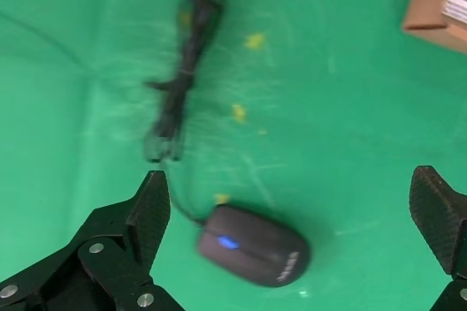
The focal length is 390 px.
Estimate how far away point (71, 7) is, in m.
0.28
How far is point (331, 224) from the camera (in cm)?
37.8
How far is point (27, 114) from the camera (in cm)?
28.8
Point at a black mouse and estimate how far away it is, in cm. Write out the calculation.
Location: (247, 243)
Edge pixels: (204, 228), (305, 268)
Apparent span = √((305 − 204)² + (268 − 228)²) = 109 px
Physical span ≈ 10.0 cm
Depth = focal length × physical span / apparent span = 390 × 10.0 / 109 = 35.8 cm
